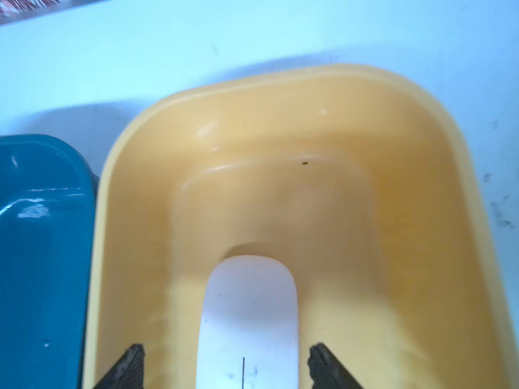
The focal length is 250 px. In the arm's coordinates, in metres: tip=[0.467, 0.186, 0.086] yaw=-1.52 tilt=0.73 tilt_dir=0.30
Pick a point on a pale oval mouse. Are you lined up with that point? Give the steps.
Pale oval mouse: pixel (248, 323)
Where the gripper would land, going straight down: (244, 335)
Offset right in the image ≈ 0.002 m
Offset up in the image ≈ 0.006 m
Image right, in the arm's axes = (cos(yaw), sin(yaw)) = (cos(-1.52), sin(-1.52)) = (0.051, -0.999)
Image up, in the arm's axes = (-sin(yaw), cos(yaw)) = (0.999, 0.051)
Move = offset right * image right + offset up * image up = 0.002 * (0.051, -0.999) + 0.006 * (0.999, 0.051) = (0.006, -0.002) m
Target = tip + move = (0.467, 0.186) + (0.006, -0.002) = (0.473, 0.184) m
Distance to move = sqrt(0.006^2 + (-0.002)^2) = 0.006 m
Lined up (within 0.02 m)? 0.006 < 0.02, so yes
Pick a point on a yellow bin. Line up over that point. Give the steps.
Yellow bin: pixel (296, 95)
Where the gripper would land, going straight down: (244, 335)
Offset right in the image ≈ 0.033 m
Offset up in the image ≈ 0.113 m
Image right, in the arm's axes = (cos(yaw), sin(yaw)) = (cos(-1.52), sin(-1.52)) = (0.051, -0.999)
Image up, in the arm's axes = (-sin(yaw), cos(yaw)) = (0.999, 0.051)
Move = offset right * image right + offset up * image up = 0.033 * (0.051, -0.999) + 0.113 * (0.999, 0.051) = (0.115, -0.027) m
Target = tip + move = (0.467, 0.186) + (0.115, -0.027) = (0.582, 0.159) m
Distance to move = sqrt(0.115^2 + (-0.027)^2) = 0.118 m
Already lined up (within 0.02 m)? 0.118 >= 0.02, so no
